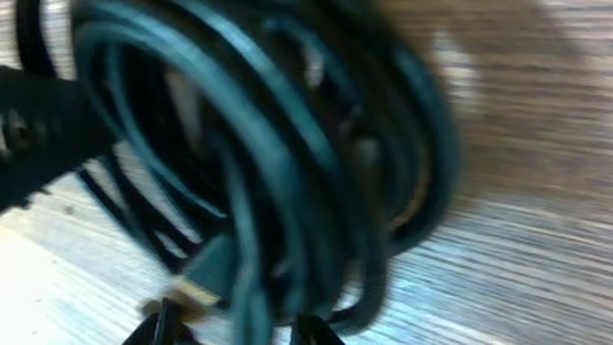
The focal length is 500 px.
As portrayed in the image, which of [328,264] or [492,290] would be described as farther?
[492,290]

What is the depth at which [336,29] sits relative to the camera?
0.295 ft

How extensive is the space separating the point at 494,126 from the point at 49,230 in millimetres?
216

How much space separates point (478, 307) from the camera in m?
0.122

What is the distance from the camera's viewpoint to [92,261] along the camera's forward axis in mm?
222

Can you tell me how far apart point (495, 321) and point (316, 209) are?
0.192 ft

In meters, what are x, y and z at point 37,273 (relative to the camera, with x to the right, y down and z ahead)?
(-0.152, 0.058, 0.264)

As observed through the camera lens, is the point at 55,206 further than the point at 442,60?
Yes

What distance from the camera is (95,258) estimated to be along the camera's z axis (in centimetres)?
21.9

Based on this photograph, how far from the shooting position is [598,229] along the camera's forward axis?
0.336 ft

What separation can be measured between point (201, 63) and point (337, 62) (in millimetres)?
24

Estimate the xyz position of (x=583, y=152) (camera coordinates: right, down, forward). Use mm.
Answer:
(50, -4, 99)

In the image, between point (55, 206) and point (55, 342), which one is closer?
point (55, 206)

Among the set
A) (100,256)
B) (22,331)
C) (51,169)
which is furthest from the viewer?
(22,331)

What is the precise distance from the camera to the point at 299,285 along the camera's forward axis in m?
0.098

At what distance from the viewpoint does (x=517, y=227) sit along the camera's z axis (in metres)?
0.110

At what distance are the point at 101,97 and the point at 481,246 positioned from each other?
0.096m

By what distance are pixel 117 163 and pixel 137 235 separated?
2.6cm

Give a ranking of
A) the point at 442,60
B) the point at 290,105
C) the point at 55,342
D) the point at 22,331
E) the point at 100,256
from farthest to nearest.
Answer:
the point at 22,331 → the point at 55,342 → the point at 100,256 → the point at 442,60 → the point at 290,105

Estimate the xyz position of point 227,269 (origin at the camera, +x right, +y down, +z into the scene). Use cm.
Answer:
(-1.8, 2.2, 11.2)

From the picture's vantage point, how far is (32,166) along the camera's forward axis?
0.406 ft

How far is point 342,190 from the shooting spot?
88mm
